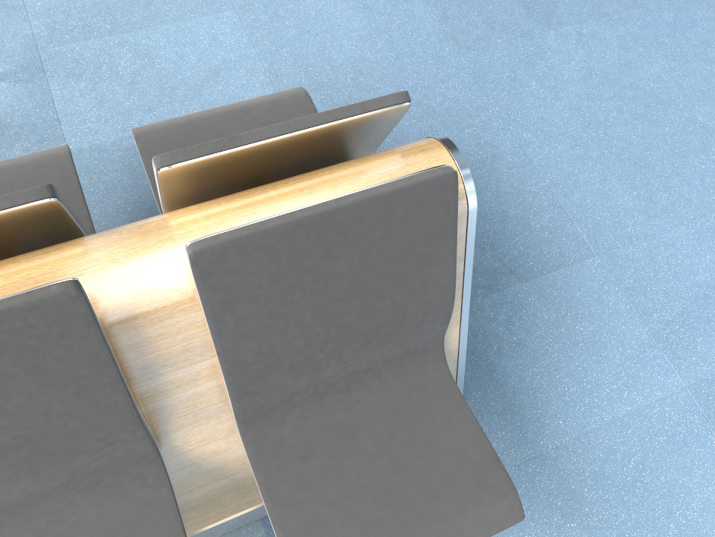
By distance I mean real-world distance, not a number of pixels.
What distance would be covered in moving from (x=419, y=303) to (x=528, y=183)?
1157 millimetres

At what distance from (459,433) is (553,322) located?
744 mm

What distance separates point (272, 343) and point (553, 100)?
177cm

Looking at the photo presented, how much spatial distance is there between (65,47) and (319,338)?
1.80m

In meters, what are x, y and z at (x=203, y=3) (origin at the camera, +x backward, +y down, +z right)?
(-2.65, -1.04, -0.60)

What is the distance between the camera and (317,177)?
130 centimetres

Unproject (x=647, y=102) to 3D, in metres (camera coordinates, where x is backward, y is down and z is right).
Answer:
(-2.59, -0.64, 1.12)

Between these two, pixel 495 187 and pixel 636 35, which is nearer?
pixel 495 187

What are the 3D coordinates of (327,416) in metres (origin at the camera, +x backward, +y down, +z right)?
(-1.47, 0.32, -0.07)

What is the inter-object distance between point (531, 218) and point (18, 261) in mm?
1615

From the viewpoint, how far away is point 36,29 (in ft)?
8.20

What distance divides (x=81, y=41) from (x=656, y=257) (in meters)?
2.18

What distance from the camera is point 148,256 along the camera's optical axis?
1.17 meters

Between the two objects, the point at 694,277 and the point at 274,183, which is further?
the point at 694,277

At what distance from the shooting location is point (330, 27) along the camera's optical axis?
8.67ft

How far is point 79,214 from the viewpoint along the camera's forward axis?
1.67 meters

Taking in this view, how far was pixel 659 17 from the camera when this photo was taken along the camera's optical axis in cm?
285

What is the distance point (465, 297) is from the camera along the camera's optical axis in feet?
4.97

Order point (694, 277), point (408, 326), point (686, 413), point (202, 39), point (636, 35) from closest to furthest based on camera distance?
point (408, 326) → point (686, 413) → point (694, 277) → point (202, 39) → point (636, 35)

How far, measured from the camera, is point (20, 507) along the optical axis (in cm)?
128

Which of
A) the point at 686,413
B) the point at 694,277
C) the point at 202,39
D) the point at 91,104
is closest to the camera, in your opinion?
the point at 686,413

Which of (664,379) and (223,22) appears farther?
(223,22)

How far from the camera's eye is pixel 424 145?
1.37 m
